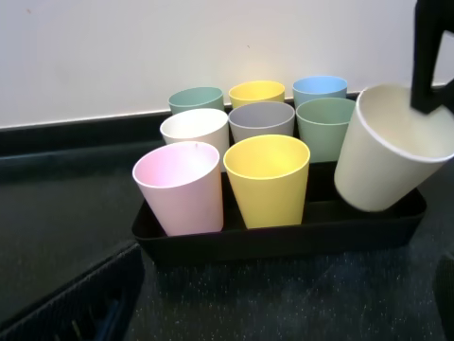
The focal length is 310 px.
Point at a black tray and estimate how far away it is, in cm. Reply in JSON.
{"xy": [279, 236], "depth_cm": 26.4}
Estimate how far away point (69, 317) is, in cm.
6.5
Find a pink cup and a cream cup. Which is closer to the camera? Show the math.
Pink cup: pixel (181, 185), depth ≈ 24.7 cm
Cream cup: pixel (392, 151), depth ≈ 18.4 cm
Comparison: 18.4 < 24.7
Closer: cream cup
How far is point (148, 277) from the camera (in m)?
0.277
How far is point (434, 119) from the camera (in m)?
0.220
